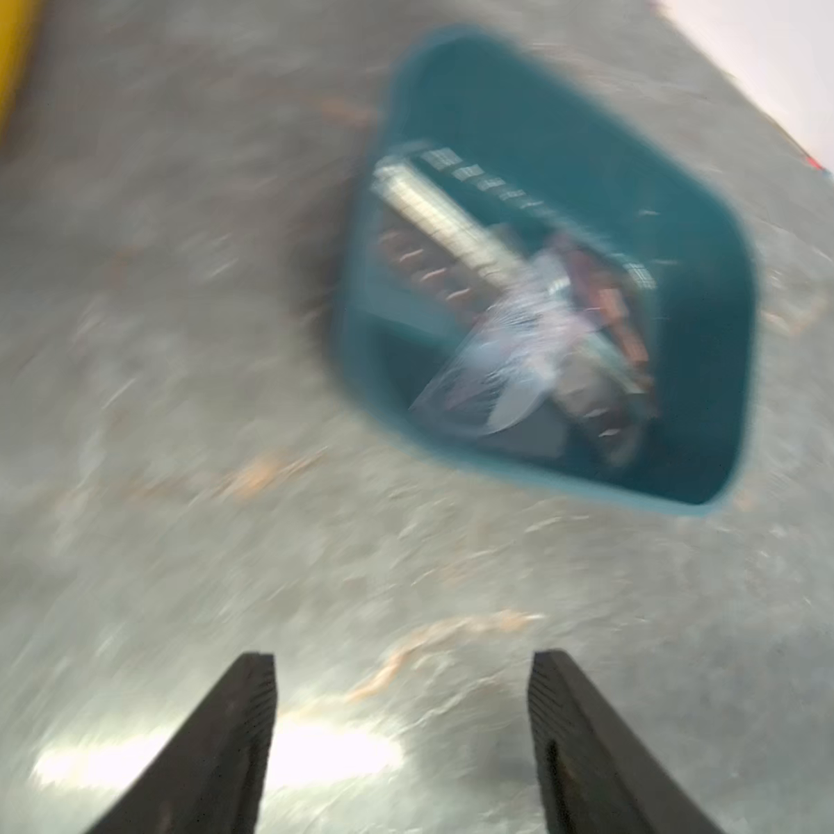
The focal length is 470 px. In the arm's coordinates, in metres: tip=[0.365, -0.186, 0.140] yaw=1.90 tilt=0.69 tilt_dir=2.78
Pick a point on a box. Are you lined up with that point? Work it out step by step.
Box: pixel (516, 93)
Where the gripper would land if lowered vertically: (260, 544)
Offset right in the picture ≈ 0.098 m
Offset up in the picture ≈ 0.187 m
Picture right, in the arm's axes = (cos(yaw), sin(yaw)) = (cos(1.90), sin(1.90)) = (-0.323, 0.946)
Picture up, in the arm's axes = (-sin(yaw), cos(yaw)) = (-0.946, -0.323)
Move = offset right × picture right + offset up × picture up = 0.098 × (-0.323, 0.946) + 0.187 × (-0.946, -0.323) = (-0.209, 0.032) m
Goal = tip + move = (0.365, -0.186) + (-0.209, 0.032) = (0.156, -0.154) m
Length of the move = √((-0.209)² + 0.032²) = 0.211 m
Lined up (within 0.02 m)? 0.211 ≥ 0.02, so no
